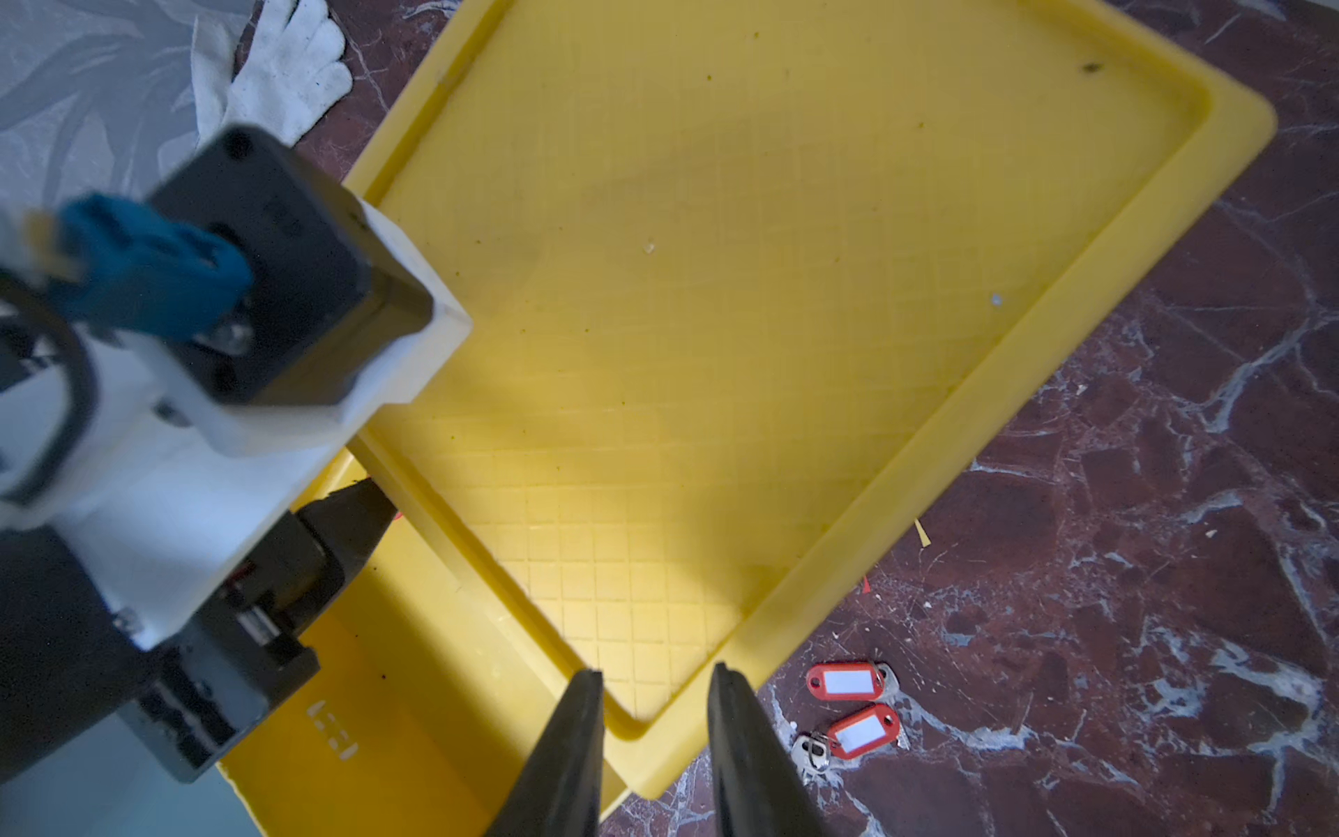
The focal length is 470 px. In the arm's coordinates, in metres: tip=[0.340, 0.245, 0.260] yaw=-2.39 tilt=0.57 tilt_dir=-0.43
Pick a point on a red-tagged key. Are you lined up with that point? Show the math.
Red-tagged key: at (872, 727)
Where the gripper would land: (682, 634)
Gap right in the image ≈ 0.088 m
Gap up in the image ≈ -0.125 m
Image right, in the arm's axes = (cos(yaw), sin(yaw)) = (cos(-2.39), sin(-2.39)) = (-0.731, -0.683)
Image up, in the arm's axes = (-sin(yaw), cos(yaw)) = (0.683, -0.731)
Move = gap right × image right + gap up × image up = 0.088 × (-0.731, -0.683) + (-0.125) × (0.683, -0.731) = (-0.150, 0.031) m
Target = tip + move = (0.340, 0.245) + (-0.150, 0.031) = (0.190, 0.276) m
Length of the move = √((-0.150)² + 0.031²) = 0.153 m
Lined up (within 0.02 m)? 0.153 ≥ 0.02, so no
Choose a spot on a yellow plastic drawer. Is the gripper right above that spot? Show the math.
Yellow plastic drawer: at (778, 228)
Where the gripper would land: (682, 634)
Gap right in the image ≈ 0.024 m
Gap up in the image ≈ 0.099 m
Image right, in the arm's axes = (cos(yaw), sin(yaw)) = (cos(-2.39), sin(-2.39)) = (-0.731, -0.683)
Image up, in the arm's axes = (-sin(yaw), cos(yaw)) = (0.683, -0.731)
Move = gap right × image right + gap up × image up = 0.024 × (-0.731, -0.683) + 0.099 × (0.683, -0.731) = (0.050, -0.089) m
Target = tip + move = (0.340, 0.245) + (0.050, -0.089) = (0.390, 0.156) m
Length of the move = √(0.050² + (-0.089)²) = 0.102 m
Lined up (within 0.02 m)? 0.102 ≥ 0.02, so no
